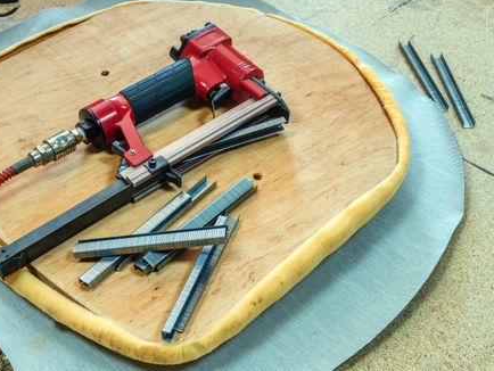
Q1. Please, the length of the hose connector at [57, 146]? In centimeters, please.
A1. 4.9 centimeters

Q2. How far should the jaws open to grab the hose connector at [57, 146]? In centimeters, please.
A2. 2.0 centimeters

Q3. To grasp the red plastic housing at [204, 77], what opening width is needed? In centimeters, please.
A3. 4.8 centimeters

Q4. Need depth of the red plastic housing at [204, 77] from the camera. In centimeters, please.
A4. 79.9 centimeters

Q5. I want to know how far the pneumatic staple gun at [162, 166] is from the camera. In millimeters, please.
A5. 729 millimeters

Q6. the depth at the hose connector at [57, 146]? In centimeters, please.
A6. 73.4 centimeters

